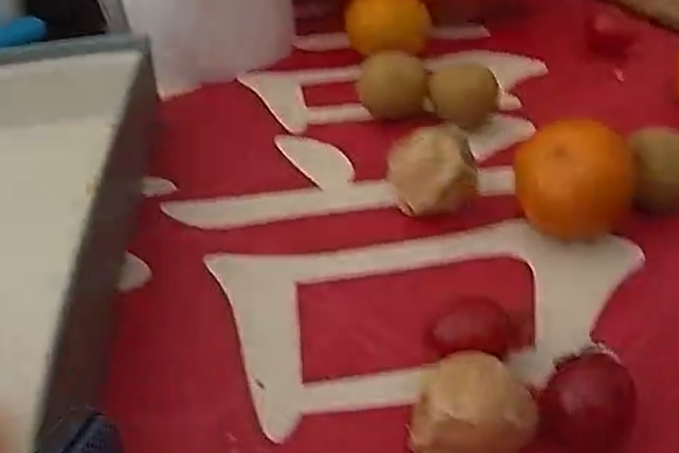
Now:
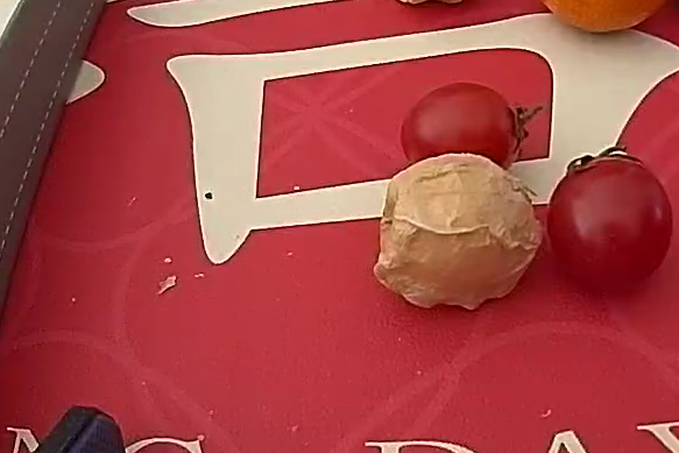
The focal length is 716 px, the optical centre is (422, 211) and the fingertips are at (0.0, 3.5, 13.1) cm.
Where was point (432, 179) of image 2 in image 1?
[457, 379]
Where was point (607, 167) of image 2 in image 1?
[587, 362]
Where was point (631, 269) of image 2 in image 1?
[607, 437]
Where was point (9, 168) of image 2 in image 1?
[87, 355]
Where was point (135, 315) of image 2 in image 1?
out of view
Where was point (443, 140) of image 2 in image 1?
[457, 342]
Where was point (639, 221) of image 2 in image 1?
[613, 402]
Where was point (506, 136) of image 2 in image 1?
[505, 338]
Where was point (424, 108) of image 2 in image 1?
[441, 318]
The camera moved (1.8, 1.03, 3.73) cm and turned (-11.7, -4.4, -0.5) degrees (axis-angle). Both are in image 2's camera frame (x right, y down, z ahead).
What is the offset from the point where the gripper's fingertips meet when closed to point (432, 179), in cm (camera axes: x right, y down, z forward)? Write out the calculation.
Match in image 1: (457, 379)
Lens distortion: small
Without the rotation = (457, 379) rotated by (11.7, 4.4, 0.5) degrees = (510, 231)
Parallax in x = 510 − 432 = 78 px
Pixels from centre = 510 − 422 = 88 px
Depth = (focal length × move right − pixels from centre × move ahead) ÷ parallax = (716 × 1.8 − 88 × 3.73) ÷ 78 = (1288.8 − 328.24) ÷ 78 = 960.56 ÷ 78 = 12.3 cm
Right of the camera = (x − centre x) × depth ÷ focal length = (432 − 422) × 12.3 ÷ 716 = 0.2 cm
Down from the camera = (y − centre y) × depth ÷ focal length = (179 − 211) × 12.3 ÷ 716 = -0.5 cm
Offset = (right, down, depth) − fingertips = (0.2, -0.5, 12.3) − (0.0, 3.5, 13.1) = (0.2, -4.0, -0.8) cm
If I closed now, would that point be between the fingertips? no
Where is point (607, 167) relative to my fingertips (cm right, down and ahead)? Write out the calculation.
Match in image 1: (587, 362)
Lens distortion: too large to triangulate
Depth ≈ 12.5 cm
Right of the camera = (x − centre x) × depth ÷ focal length = (607 − 422) × 12.5 ÷ 716 = 3.2 cm
Down from the camera = (y − centre y) × depth ÷ focal length = (167 − 211) × 12.5 ÷ 716 = -0.8 cm
Offset = (right, down, depth) − fingertips = (3.2, -0.8, 12.5) − (0.0, 3.5, 13.1) = (3.2, -4.3, -0.6) cm
If I closed now, would that point be between the fingertips? no
